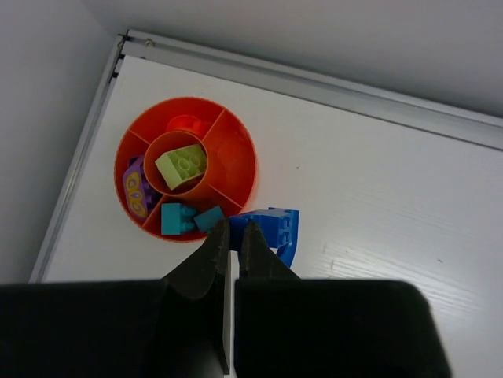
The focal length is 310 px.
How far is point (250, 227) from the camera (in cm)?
13.2
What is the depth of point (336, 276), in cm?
37.5
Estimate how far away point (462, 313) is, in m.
0.36
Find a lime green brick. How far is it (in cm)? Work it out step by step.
Location: (182, 164)
Opposite edges: (175, 150), (190, 179)
Size in pixels = √((190 - 175)² + (179 - 150)²) = 33 px
True size ≈ 3.1 cm
Distance = focal length · true size / size in pixels = 310 · 3.1 / 33 = 29.1 cm
